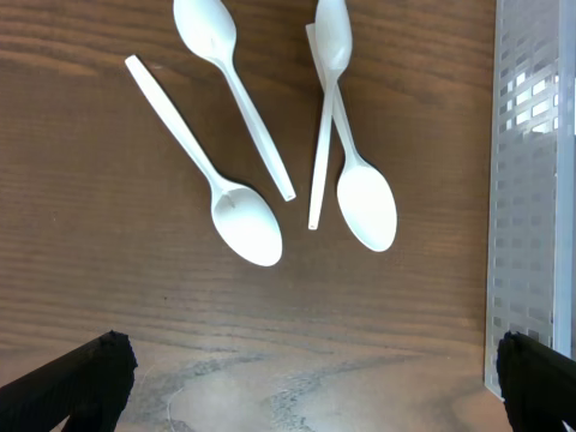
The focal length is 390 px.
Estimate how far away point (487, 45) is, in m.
0.293
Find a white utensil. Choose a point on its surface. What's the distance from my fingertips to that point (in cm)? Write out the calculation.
Where the fingertips would meet: at (307, 354), depth ≈ 9.5 cm
White utensil: at (243, 216), depth ≈ 25.6 cm
Forward = object depth - fingertip depth = 25.6 - 9.5 = 16.1 cm
Right of the fingertips ≈ -4.4 cm
Down from the fingertips ≈ -3.4 cm
Distance = sqrt(forward^2 + right^2 + down^2) = sqrt(16.1^2 + (-4.4)^2 + (-3.4)^2) = 17.0 cm
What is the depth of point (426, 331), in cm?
27.6
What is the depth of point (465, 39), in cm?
29.1
